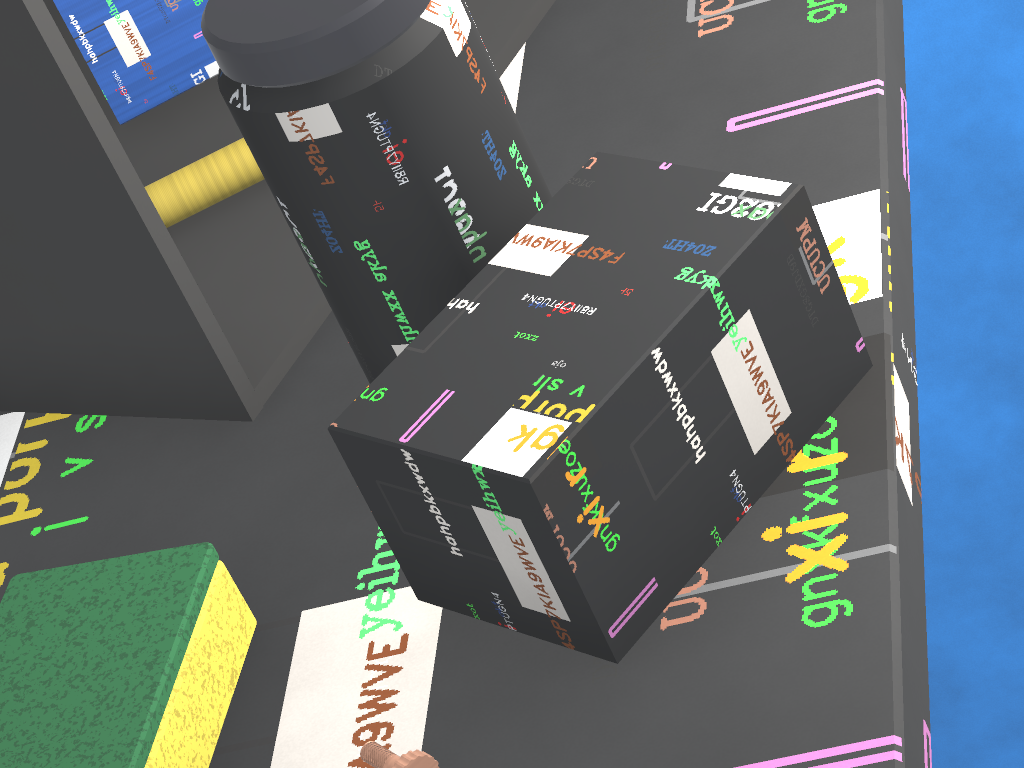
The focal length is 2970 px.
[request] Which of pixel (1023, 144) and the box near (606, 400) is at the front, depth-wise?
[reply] The box near (606, 400).
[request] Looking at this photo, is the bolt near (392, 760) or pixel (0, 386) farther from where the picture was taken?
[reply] Pixel (0, 386).
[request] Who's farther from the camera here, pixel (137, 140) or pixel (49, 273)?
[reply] Pixel (137, 140).
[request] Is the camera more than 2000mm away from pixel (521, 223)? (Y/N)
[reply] N.
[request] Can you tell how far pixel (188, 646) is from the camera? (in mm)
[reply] 813mm.
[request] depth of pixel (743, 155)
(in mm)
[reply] 950mm.
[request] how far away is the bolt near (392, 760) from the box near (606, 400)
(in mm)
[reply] 109mm.
